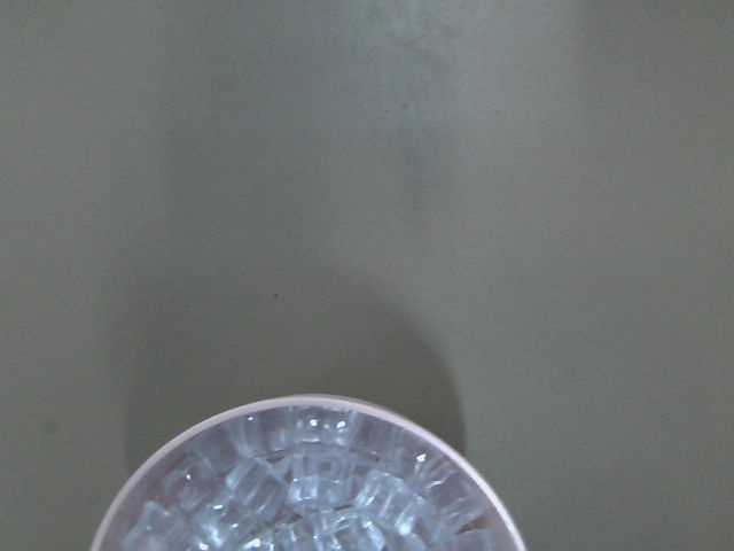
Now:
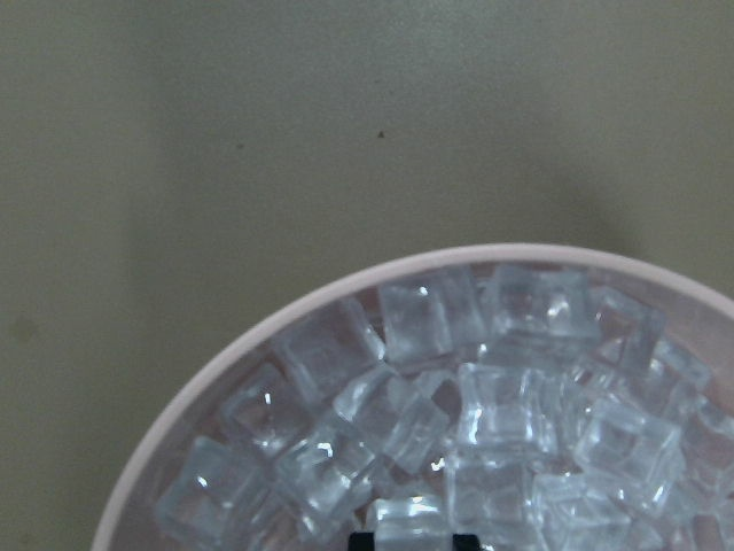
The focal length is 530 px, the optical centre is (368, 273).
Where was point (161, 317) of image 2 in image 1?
[138, 418]
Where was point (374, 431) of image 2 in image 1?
[251, 496]
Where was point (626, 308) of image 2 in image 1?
[375, 427]
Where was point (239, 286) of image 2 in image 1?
[188, 397]
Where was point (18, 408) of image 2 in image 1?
[44, 479]
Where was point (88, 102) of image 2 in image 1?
[95, 282]
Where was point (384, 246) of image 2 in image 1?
[283, 369]
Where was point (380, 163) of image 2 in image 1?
[278, 317]
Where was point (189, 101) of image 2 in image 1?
[158, 281]
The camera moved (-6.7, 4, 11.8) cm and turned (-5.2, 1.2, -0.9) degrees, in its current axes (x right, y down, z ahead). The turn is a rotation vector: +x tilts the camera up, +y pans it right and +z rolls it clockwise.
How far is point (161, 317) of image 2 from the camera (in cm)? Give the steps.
Same point in image 1: (138, 418)
Lens distortion: small
With the camera's turn undone = (138, 418) rotated by (5.2, -1.2, 0.9) degrees = (128, 365)
Disparity in y = 365 - 317 = 48 px
Pixels from centre = 365 - 273 = 92 px
Depth = (focal length * move down - pixels from centre * move ahead) / disparity = (530 * 4 - 92 * 11.8) / 48 = (2120 - 1085.6) / 48 = 1034.4 / 48 = 21.6 cm
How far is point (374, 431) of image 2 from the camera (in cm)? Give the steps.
Same point in image 1: (251, 496)
Lens distortion: small
With the camera's turn undone = (251, 496) rotated by (5.2, -1.2, 0.9) degrees = (240, 440)
Disparity in x = 240 - 374 = -134 px
Pixels from centre = 240 - 368 = -128 px
Depth = (focal length * move right - pixels from centre * move ahead) / disparity = (530 * (-6.7) - (-128) * 11.8) / (-134) = (-3551 - (-1510.4)) / (-134) = -2040.6 / (-134) = 15.2 cm
